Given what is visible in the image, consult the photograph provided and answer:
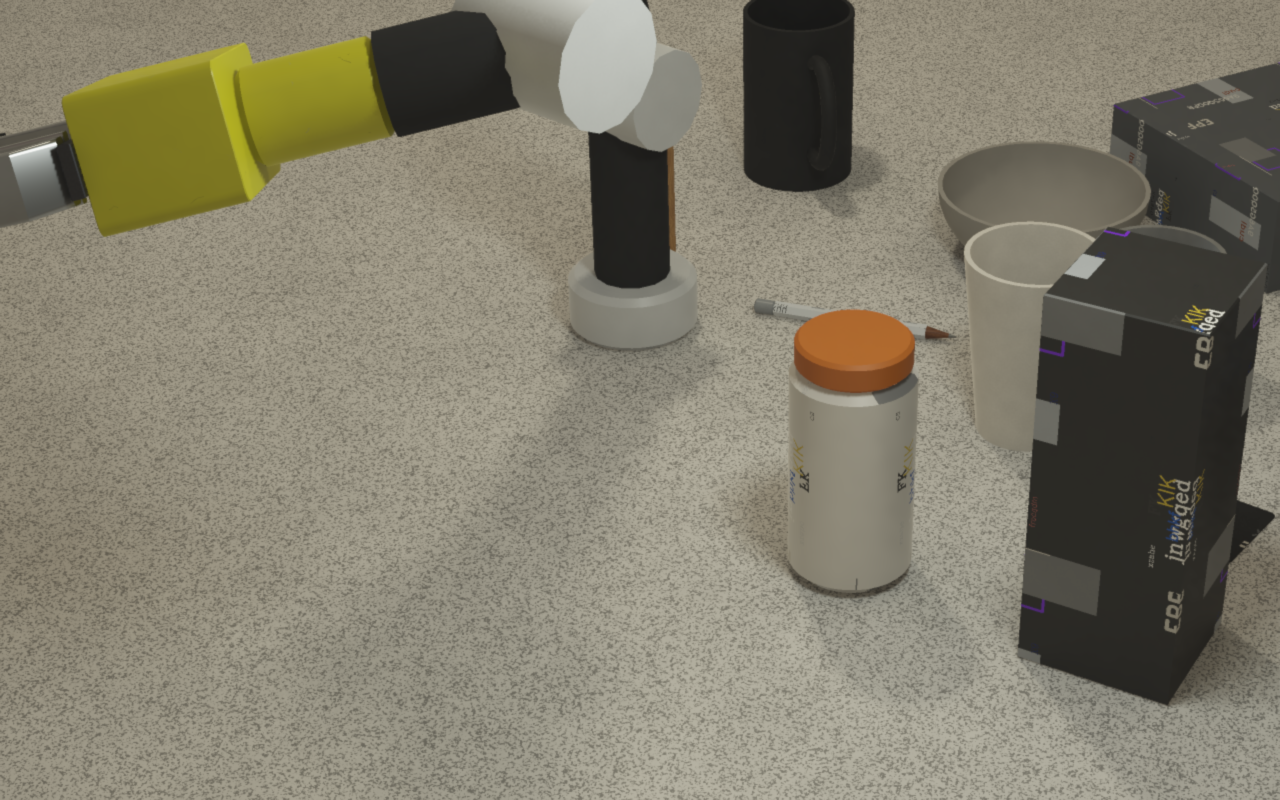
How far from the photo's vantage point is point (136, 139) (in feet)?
2.928

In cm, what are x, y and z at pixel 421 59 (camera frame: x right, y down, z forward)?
(-8.8, -13.7, 91.9)

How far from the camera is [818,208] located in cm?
150.1

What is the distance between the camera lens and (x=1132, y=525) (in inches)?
40.17

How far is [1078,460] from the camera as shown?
1.019 meters

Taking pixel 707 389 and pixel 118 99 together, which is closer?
pixel 118 99

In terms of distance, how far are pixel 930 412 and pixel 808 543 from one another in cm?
18.5

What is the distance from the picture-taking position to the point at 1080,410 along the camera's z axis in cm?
100.6

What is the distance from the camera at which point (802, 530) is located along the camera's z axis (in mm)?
1128

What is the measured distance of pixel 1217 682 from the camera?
1.071 meters

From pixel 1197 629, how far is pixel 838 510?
17.7 centimetres

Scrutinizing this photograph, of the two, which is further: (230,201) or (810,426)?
(810,426)

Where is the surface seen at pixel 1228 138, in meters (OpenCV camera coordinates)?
(0.367, -0.163, 1.427)

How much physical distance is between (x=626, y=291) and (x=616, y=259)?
0.020 m

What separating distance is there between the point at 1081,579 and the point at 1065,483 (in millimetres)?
50

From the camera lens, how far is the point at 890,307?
1385mm

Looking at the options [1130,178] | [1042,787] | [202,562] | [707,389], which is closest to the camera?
[1042,787]
